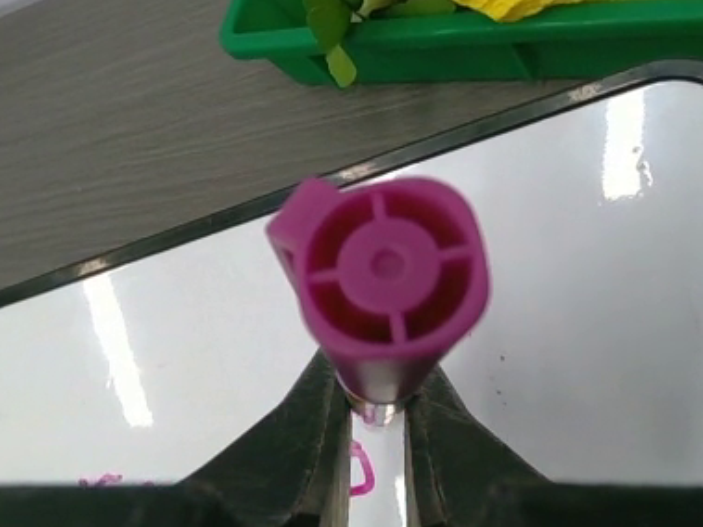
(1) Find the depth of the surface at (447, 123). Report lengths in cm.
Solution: Looks like 38.8 cm.
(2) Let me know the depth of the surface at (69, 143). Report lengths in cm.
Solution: About 60.0 cm from the camera.
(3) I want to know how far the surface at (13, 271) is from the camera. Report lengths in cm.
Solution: Close to 57.6 cm.
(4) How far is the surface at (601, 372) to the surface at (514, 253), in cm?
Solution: Looks like 3.8 cm.
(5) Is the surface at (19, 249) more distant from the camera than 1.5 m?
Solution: Nope.
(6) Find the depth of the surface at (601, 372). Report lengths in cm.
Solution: I'd estimate 18.6 cm.
